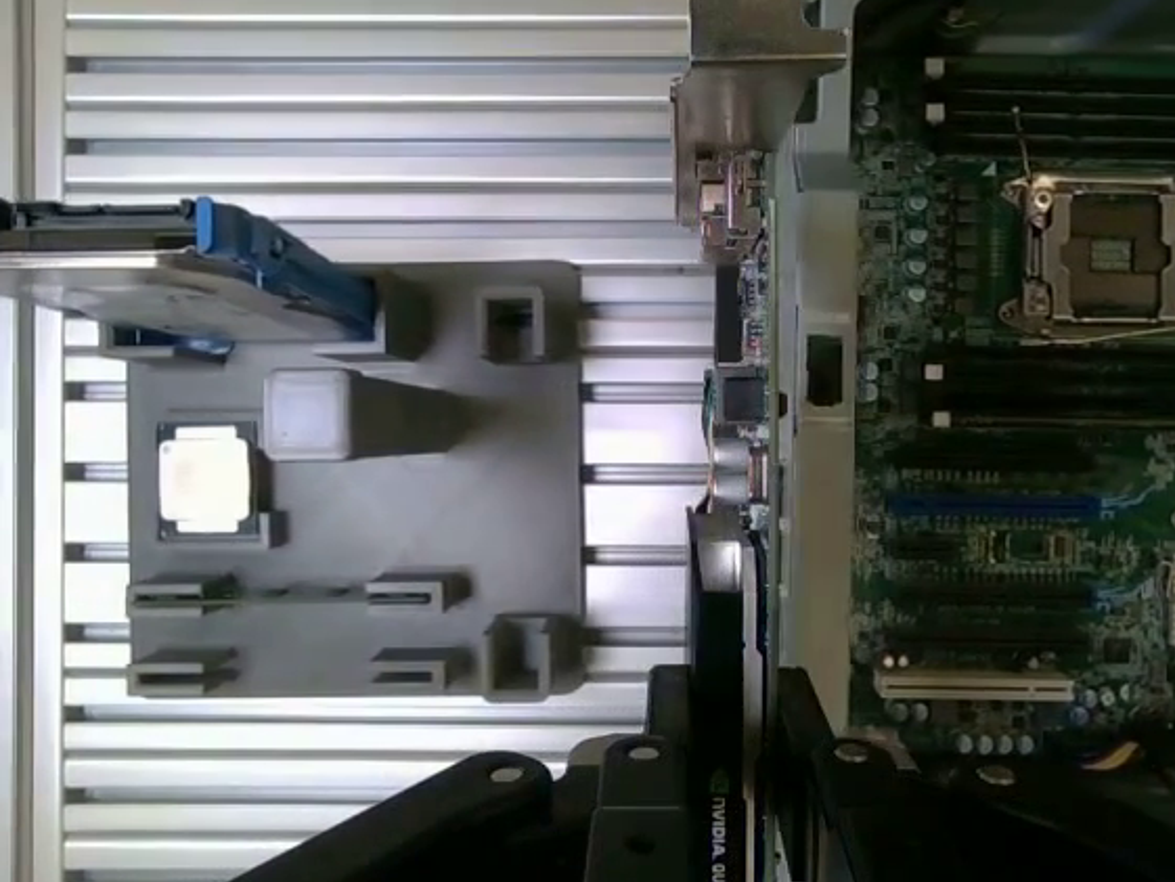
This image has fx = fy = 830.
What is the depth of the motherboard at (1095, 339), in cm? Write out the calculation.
Physical size ≈ 30.9 cm
Edge pixels: (1095, 63), (1095, 748)
Size in pixels = 748 − 63 = 685 px
Distance from the camera = focal length × physical size ÷ size in pixels = 830 × 30.9 ÷ 685 = 37.4 cm
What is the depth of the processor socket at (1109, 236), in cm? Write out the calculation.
Physical size ≈ 7.3 cm
Edge pixels: (1109, 177), (1109, 338)
Size in pixels = 338 − 177 = 161 px
Distance from the camera = focal length × physical size ÷ size in pixels = 830 × 7.3 ÷ 161 = 37.6 cm
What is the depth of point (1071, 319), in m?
0.371
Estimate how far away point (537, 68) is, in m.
0.396
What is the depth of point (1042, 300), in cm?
37.1
